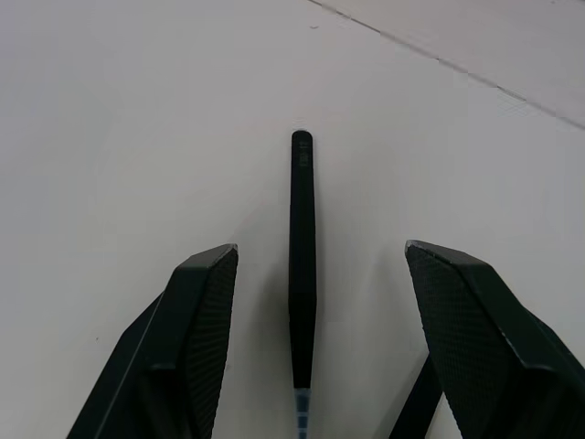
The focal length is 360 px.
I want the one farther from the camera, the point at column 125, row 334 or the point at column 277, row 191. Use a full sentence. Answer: Of the pair the point at column 125, row 334 and the point at column 277, row 191, the one farther out is the point at column 277, row 191.
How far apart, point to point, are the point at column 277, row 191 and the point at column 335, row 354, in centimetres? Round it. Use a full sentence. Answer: The direct distance between the point at column 277, row 191 and the point at column 335, row 354 works out to 6cm.
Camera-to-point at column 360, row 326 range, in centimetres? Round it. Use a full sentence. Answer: Along the camera's viewing axis, the point at column 360, row 326 is 12cm out.
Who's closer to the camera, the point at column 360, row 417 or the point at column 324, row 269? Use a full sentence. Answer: The nearer to the camera, of the point at column 360, row 417 and the point at column 324, row 269, is the point at column 360, row 417.
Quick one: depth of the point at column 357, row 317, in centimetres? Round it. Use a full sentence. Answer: Seen from the camera, the point at column 357, row 317 lies at a depth of 12cm.
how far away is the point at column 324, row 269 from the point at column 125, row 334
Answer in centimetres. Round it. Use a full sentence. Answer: Going straight from the point at column 125, row 334 to the point at column 324, row 269 covers 7cm.
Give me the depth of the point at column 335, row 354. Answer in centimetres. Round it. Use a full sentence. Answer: The distance between the lens and the point at column 335, row 354 is 11cm.
